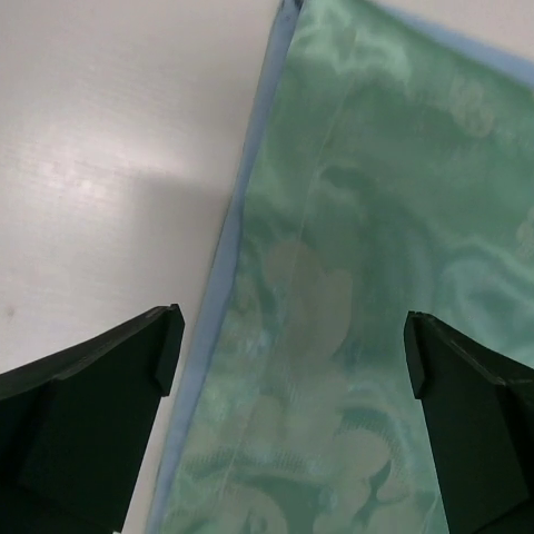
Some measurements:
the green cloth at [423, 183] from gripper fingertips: 11.2 cm
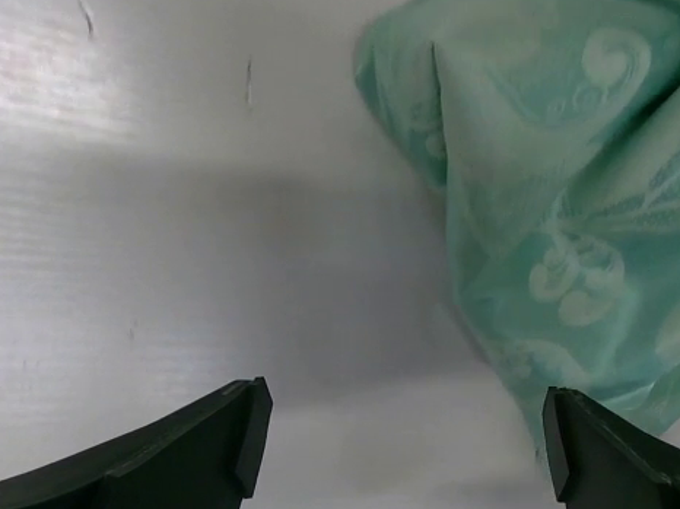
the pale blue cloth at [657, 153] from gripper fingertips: 10.2 cm
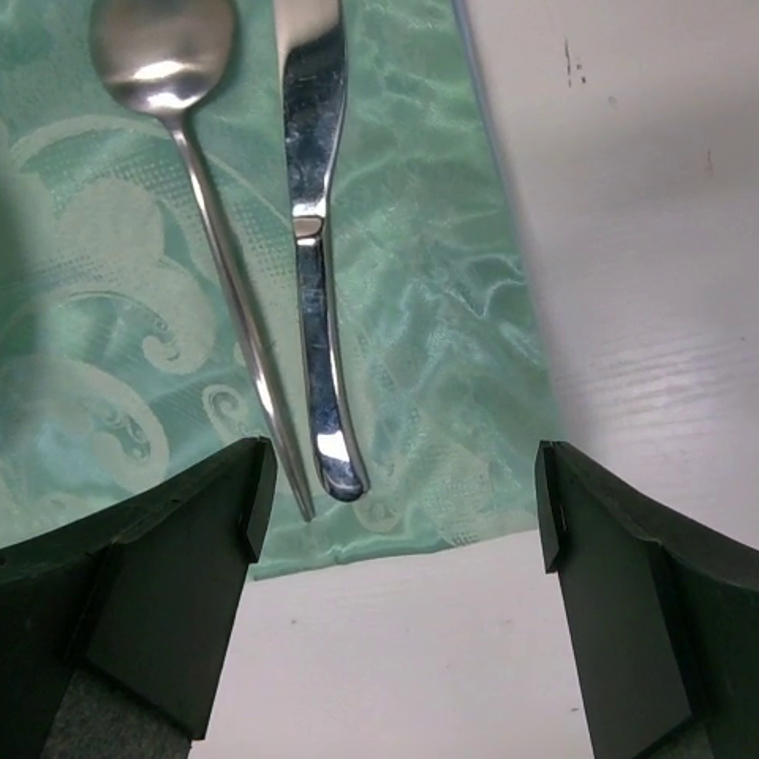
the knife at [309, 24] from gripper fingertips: 13.6 cm
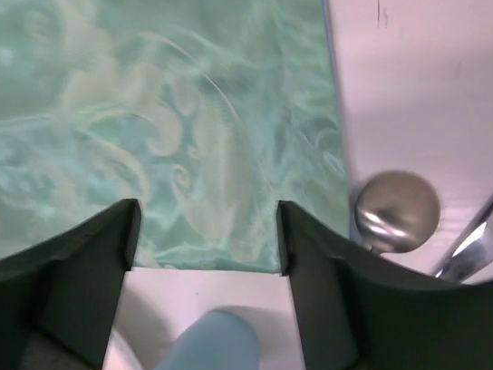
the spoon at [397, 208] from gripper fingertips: 14.3 cm
